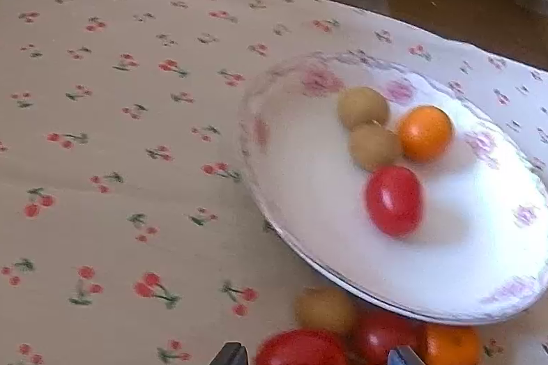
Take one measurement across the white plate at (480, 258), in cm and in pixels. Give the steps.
Real size ~ 18.1 cm
Edge pixels: (246, 88), (546, 288)
Size in the image = sqrt((546 - 246)**2 + (288 - 88)**2) = 361 px
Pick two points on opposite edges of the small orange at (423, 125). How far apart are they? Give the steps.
Real size ~ 3.2 cm
Edge pixels: (417, 106), (434, 159)
Size in the image = sqrt((434 - 417)**2 + (159 - 106)**2) = 56 px
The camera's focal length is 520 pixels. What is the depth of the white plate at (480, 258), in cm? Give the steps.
Distance = focal length * real size / size in the image = 520 * 18.1 / 361 = 26.1 cm
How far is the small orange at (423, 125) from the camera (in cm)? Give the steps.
Distance = focal length * real size / size in the image = 520 * 3.2 / 56 = 29.7 cm
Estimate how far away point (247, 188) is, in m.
0.260
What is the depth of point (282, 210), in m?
0.238
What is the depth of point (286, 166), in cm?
26.4
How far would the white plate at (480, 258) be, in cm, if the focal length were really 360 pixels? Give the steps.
Distance = focal length * real size / size in the image = 360 * 18.1 / 361 = 18.0 cm
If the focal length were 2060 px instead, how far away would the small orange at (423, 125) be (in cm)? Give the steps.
Distance = focal length * real size / size in the image = 2060 * 3.2 / 56 = 117.7 cm
